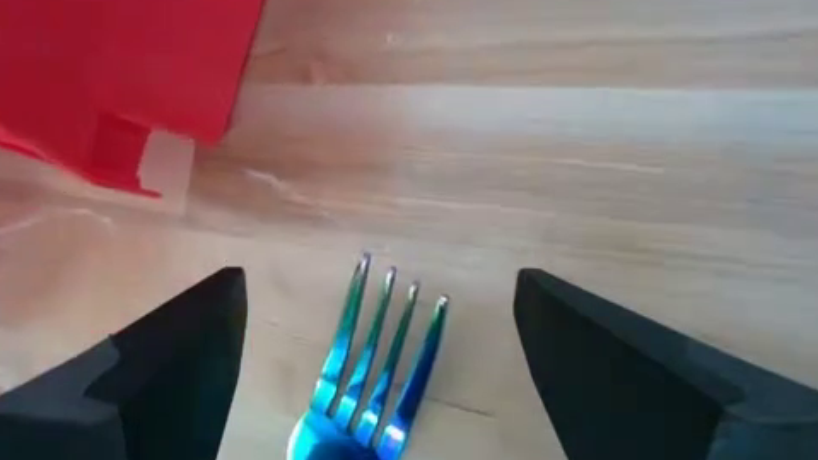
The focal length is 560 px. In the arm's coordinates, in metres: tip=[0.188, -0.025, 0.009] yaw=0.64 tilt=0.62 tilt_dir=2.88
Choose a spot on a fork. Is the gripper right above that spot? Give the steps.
Fork: pixel (345, 447)
Spot straight below the gripper: (422, 285)
Offset right in the picture ≈ -0.019 m
Offset up in the picture ≈ -0.038 m
Picture right, in the arm's axes = (cos(yaw), sin(yaw)) = (cos(0.64), sin(0.64)) = (0.802, 0.597)
Picture up, in the arm's axes = (-sin(yaw), cos(yaw)) = (-0.597, 0.802)
Move = offset right · picture right + offset up · picture up = -0.019 · (0.802, 0.597) + (-0.038) · (-0.597, 0.802) = (0.007, -0.042) m
New position = tip + move = (0.188, -0.025) + (0.007, -0.042) = (0.195, -0.067) m
Length of the move = √(0.007² + (-0.042)²) = 0.043 m
Lined up (within 0.02 m)? 0.043 ≥ 0.02, so no
